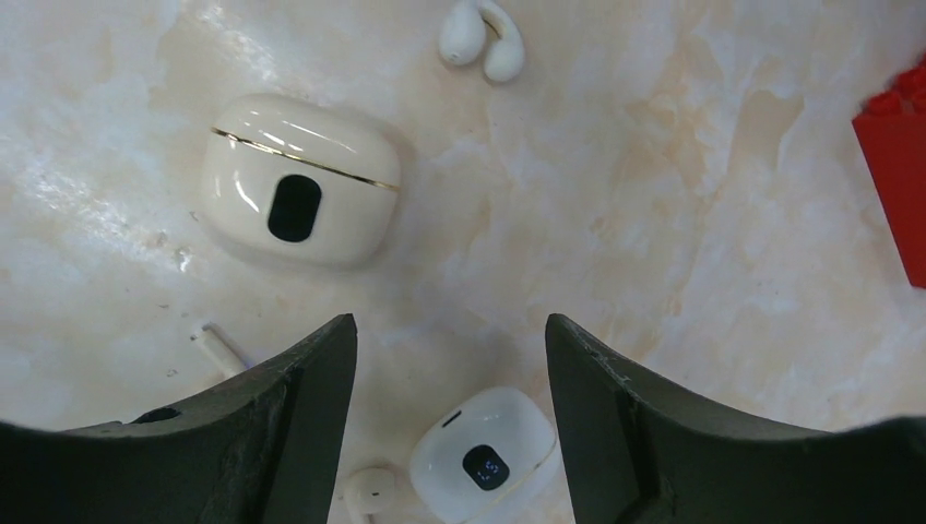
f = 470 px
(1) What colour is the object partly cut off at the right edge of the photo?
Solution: Red
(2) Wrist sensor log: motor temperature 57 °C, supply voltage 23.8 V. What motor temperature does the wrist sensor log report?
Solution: 57 °C
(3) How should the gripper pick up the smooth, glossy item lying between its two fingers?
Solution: Gently, by its sides, without scratching it
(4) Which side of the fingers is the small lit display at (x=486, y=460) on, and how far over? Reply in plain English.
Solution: Estimate: 1.2 cm right.
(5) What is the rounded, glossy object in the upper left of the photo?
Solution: An earbud charging case
